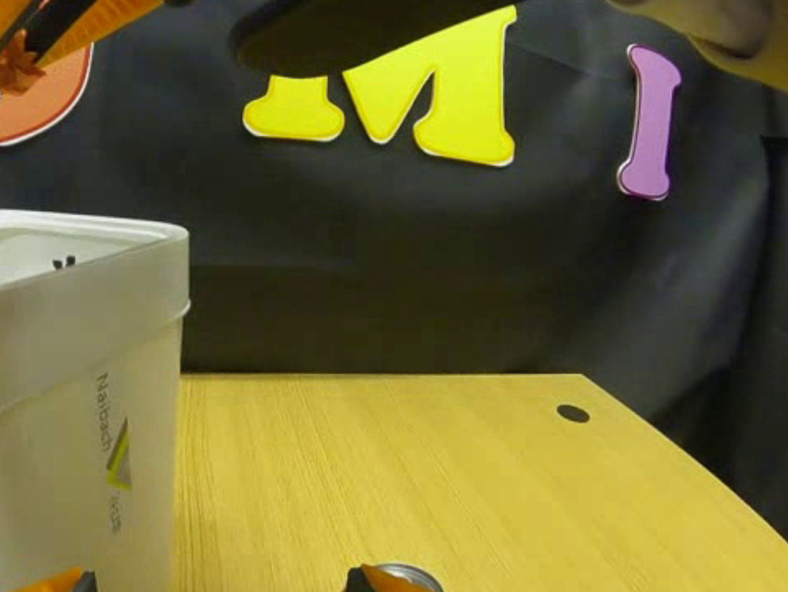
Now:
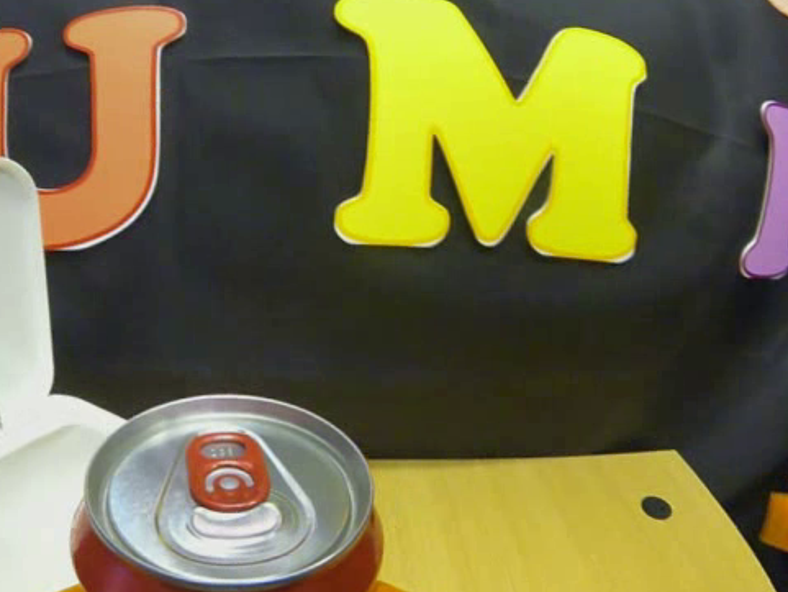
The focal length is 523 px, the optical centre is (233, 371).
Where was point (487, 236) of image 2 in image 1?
[378, 135]
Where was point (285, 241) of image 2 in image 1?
[199, 137]
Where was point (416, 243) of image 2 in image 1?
[316, 137]
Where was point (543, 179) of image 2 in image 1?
[426, 89]
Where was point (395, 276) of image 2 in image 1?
[298, 168]
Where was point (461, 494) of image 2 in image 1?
[375, 397]
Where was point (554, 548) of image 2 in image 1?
[480, 438]
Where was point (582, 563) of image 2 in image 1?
[512, 449]
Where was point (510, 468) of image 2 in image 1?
[421, 378]
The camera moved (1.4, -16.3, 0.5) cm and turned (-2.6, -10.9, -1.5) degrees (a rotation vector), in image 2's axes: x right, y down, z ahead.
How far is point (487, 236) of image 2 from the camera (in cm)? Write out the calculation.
In image 1: (378, 135)
Lens distortion: too large to triangulate
Depth ≈ 45.2 cm
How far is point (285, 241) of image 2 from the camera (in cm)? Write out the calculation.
In image 1: (199, 137)
Lens distortion: too large to triangulate
Depth ≈ 48.4 cm
